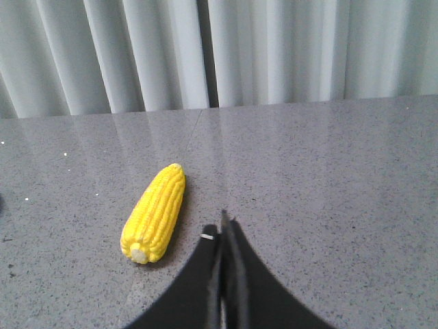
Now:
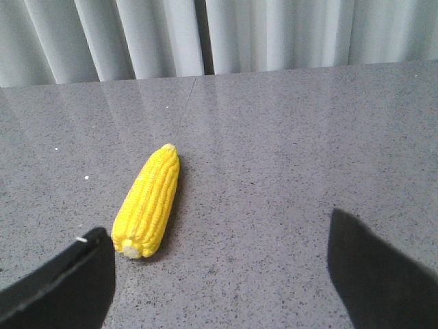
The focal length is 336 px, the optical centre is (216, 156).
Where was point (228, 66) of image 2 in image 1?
[231, 100]
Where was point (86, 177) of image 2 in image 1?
[96, 194]
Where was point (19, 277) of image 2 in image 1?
[30, 282]
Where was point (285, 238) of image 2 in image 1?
[284, 247]
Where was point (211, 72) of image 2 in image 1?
[216, 105]
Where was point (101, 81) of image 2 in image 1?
[113, 113]
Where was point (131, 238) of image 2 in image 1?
[139, 241]
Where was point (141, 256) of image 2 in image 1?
[147, 261]
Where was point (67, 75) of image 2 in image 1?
[81, 108]
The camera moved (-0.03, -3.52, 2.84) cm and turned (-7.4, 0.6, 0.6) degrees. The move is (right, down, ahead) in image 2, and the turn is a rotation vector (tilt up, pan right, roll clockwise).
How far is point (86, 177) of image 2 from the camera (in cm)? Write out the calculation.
Same point in image 1: (96, 194)
Lens distortion: small
With the camera's turn undone = (96, 194) rotated by (7.4, -0.6, -0.6) degrees = (93, 152)
Shift in y = 152 - 177 = -25 px
Pixels from centre = 152 - 156 = -4 px
Depth = (focal length * move down - pixels from centre * move ahead) / shift = (336 * (-3.52) - (-4) * 2.84) / (-25) = (-1182.72 - (-11.36)) / (-25) = -1171.36 / (-25) = 46.9 cm
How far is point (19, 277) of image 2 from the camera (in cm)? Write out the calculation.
Same point in image 1: (30, 282)
Lens distortion: small
With the camera's turn undone = (30, 282) rotated by (7.4, -0.6, -0.6) degrees = (34, 237)
Shift in y = 237 - 277 = -40 px
Pixels from centre = 237 - 156 = 81 px
Depth = (focal length * move down - pixels from centre * move ahead) / shift = (336 * (-3.52) - 81 * 2.84) / (-40) = (-1182.72 - 230.04) / (-40) = -1412.76 / (-40) = 35.3 cm
